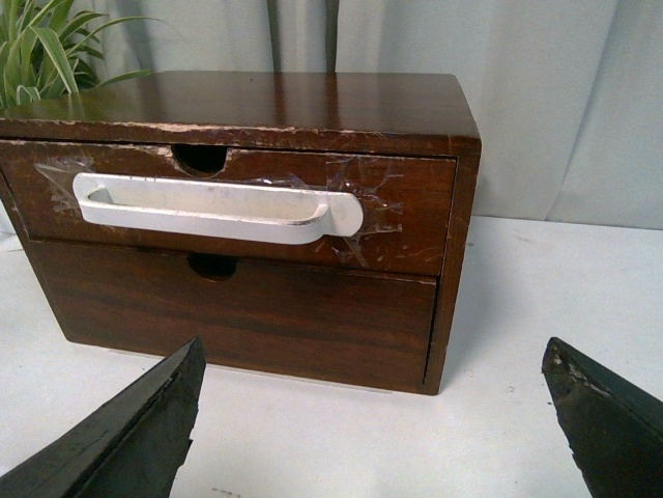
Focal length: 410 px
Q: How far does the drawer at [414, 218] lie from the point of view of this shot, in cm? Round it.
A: The drawer at [414, 218] sits about 25 centimeters away.
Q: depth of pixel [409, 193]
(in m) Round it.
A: Roughly 0.25 meters from the viewpoint.
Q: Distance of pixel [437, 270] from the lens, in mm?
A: Estimated at 272 millimeters.
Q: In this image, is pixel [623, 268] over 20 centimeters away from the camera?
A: Yep
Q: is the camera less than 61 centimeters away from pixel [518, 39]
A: Yep
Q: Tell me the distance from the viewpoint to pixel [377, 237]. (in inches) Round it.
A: Pixel [377, 237] sits about 11 inches away.
